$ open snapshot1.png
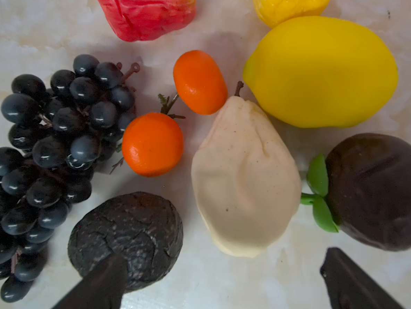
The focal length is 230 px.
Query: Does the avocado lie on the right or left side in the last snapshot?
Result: Left.
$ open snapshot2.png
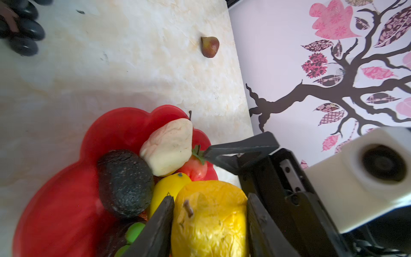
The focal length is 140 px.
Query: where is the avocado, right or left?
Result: Left.
